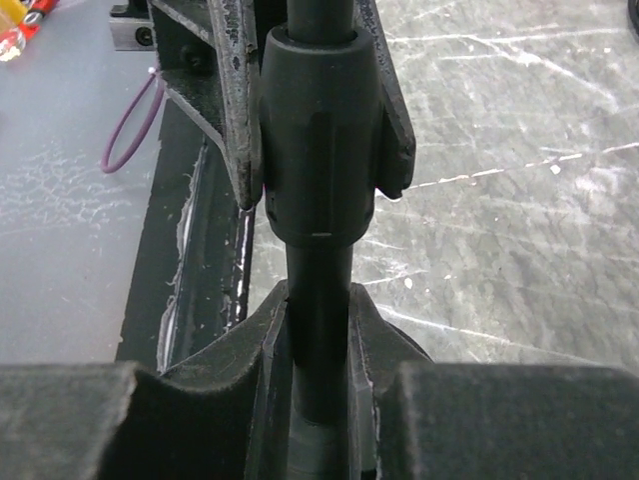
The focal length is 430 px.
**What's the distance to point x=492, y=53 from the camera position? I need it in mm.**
The distance from the camera to point x=492, y=53 is 393 mm.

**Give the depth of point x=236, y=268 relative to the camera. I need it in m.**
Relative to the camera, point x=236, y=268 sits at a depth of 0.382 m.

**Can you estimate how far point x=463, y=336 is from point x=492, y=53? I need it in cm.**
The straight-line distance between point x=492, y=53 and point x=463, y=336 is 26.7 cm.

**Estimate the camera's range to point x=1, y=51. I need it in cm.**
From where the picture was taken, point x=1, y=51 is about 74.1 cm away.

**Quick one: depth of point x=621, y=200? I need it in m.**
In camera coordinates, point x=621, y=200 has a depth of 0.293 m.

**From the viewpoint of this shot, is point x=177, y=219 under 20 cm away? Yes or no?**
no

